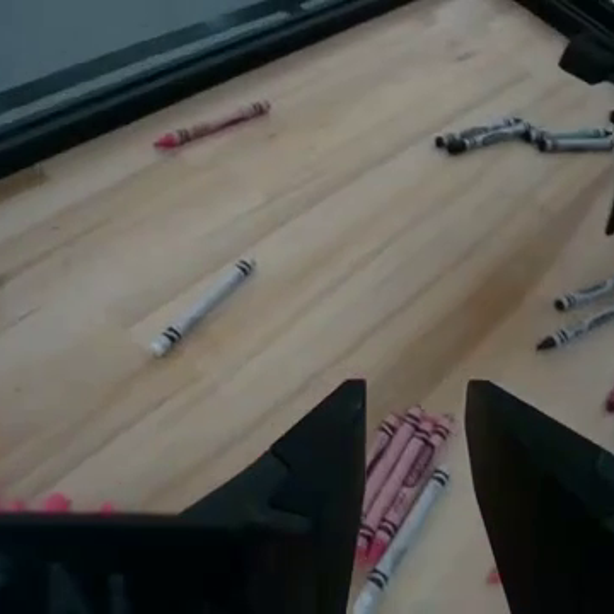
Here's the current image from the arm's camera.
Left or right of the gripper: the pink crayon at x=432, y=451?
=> right
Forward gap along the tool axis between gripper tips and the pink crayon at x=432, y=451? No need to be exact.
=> 0.16 m
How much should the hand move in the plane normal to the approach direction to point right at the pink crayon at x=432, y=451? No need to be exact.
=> right 0.02 m; down 0.12 m
